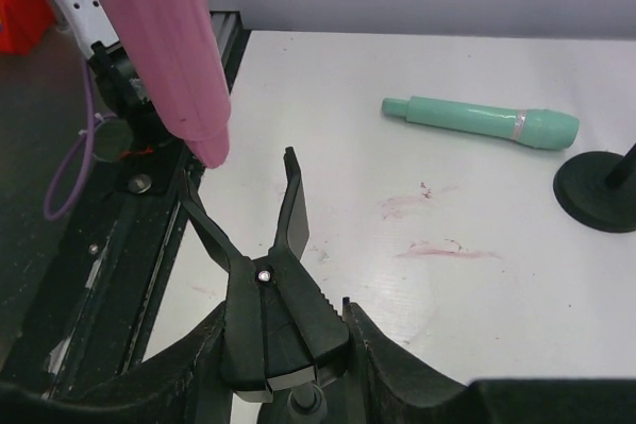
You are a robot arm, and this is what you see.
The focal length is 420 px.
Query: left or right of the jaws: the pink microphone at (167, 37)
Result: Left.
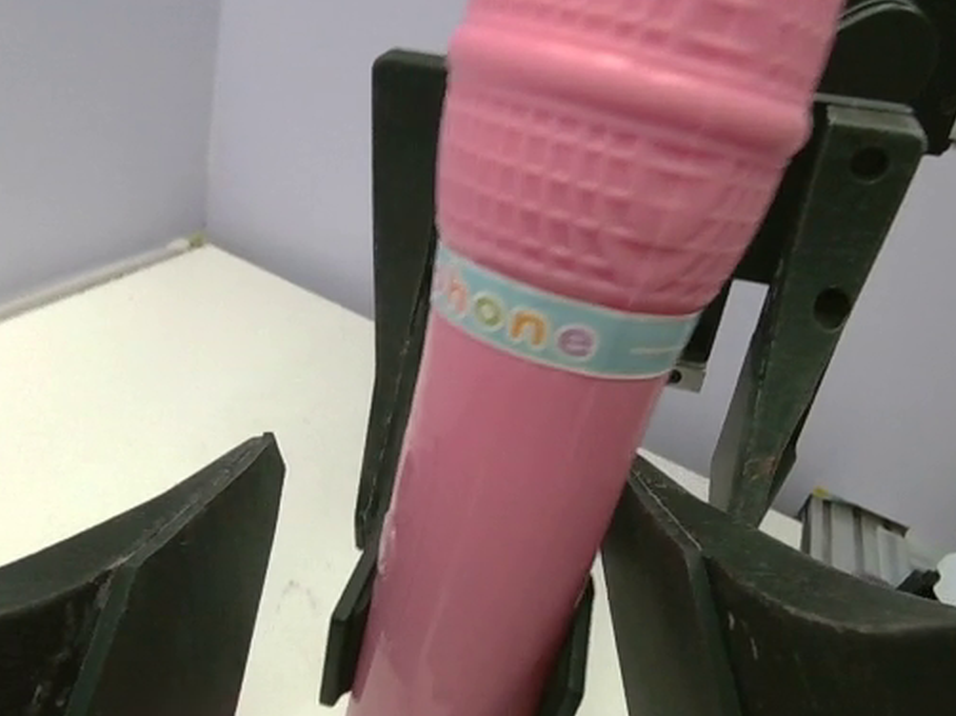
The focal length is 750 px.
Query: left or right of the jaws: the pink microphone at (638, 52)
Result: Right.
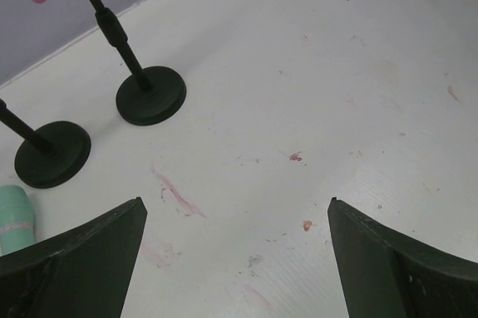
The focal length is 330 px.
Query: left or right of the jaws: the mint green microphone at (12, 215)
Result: Left.
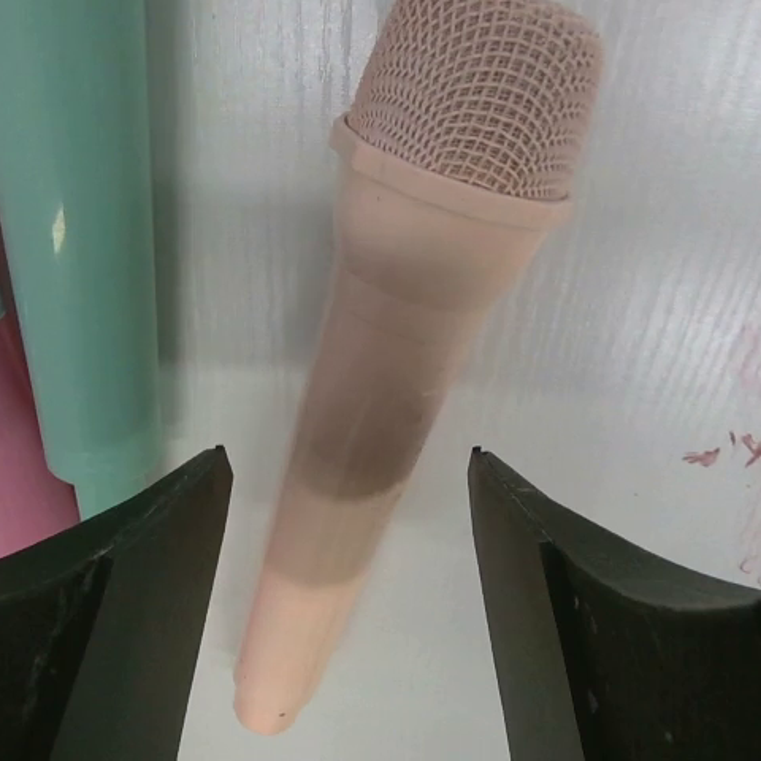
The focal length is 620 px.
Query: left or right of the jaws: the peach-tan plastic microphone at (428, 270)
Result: Right.
